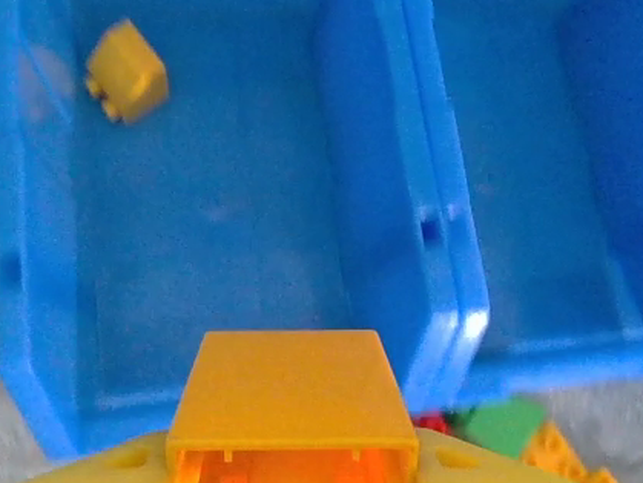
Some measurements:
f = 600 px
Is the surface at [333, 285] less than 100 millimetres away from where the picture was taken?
No

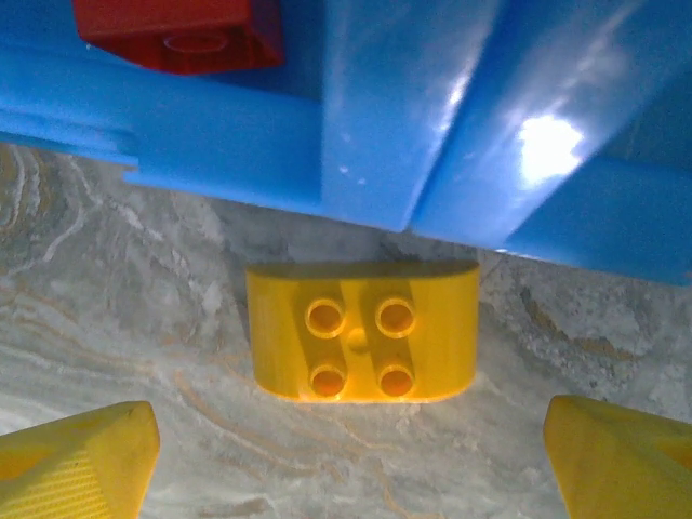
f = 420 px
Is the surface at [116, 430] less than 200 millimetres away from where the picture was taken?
Yes

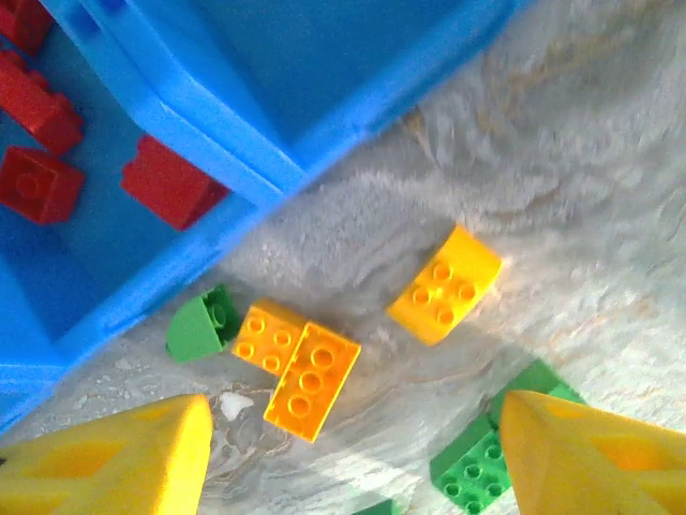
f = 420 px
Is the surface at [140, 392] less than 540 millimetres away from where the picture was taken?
Yes

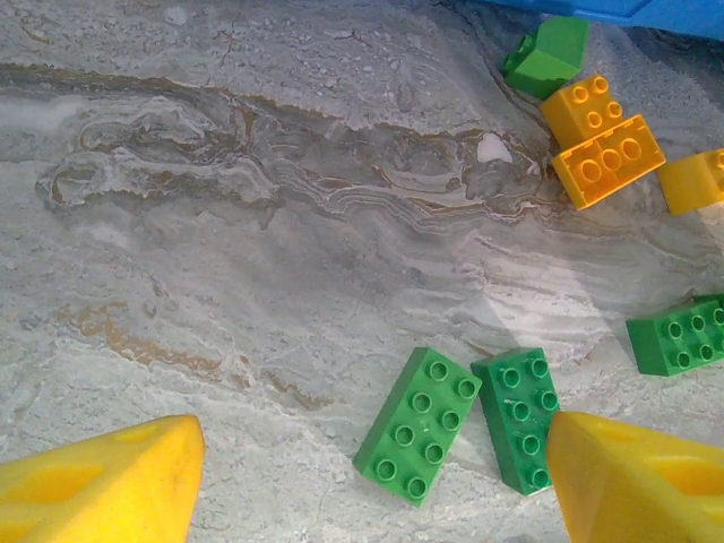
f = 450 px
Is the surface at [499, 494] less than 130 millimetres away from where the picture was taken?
No

